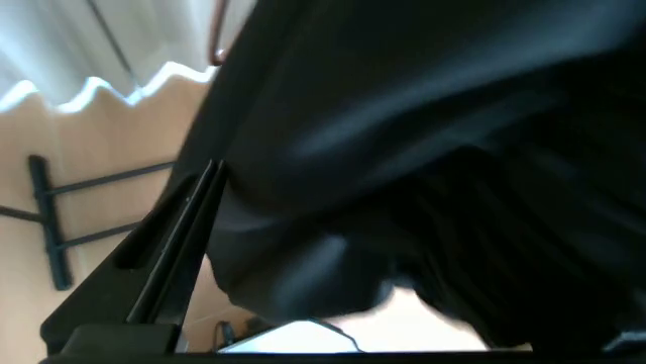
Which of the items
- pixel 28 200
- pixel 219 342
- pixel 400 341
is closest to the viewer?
pixel 219 342

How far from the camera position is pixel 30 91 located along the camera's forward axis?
1.014 m

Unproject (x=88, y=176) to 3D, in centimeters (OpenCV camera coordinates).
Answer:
(-71.7, -0.6, 102.6)

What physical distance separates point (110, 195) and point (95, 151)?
0.500 ft

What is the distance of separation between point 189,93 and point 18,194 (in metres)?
0.582

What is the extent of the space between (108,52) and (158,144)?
0.323m

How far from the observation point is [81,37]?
2.657ft

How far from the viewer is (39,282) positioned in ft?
3.012

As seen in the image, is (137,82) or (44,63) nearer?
(44,63)

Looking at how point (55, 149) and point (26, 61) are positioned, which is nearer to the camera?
point (26, 61)

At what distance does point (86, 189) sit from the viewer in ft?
3.332

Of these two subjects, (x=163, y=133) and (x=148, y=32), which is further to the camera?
(x=163, y=133)

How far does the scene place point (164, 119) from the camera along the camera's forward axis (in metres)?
1.133

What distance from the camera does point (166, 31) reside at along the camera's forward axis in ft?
3.145

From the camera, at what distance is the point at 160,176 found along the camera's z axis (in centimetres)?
108.4

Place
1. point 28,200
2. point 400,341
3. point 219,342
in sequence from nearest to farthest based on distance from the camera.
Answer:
point 219,342
point 28,200
point 400,341

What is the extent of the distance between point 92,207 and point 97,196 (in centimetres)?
3.6

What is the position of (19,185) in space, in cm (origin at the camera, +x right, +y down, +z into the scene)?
(-87.9, 2.2, 97.1)

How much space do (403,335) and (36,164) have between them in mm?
1281

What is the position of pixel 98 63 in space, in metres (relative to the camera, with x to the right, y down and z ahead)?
(-0.601, -0.311, 0.900)

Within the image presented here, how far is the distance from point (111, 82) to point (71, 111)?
20.8 centimetres

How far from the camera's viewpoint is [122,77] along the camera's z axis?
98.0 cm

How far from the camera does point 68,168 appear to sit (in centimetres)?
101.8
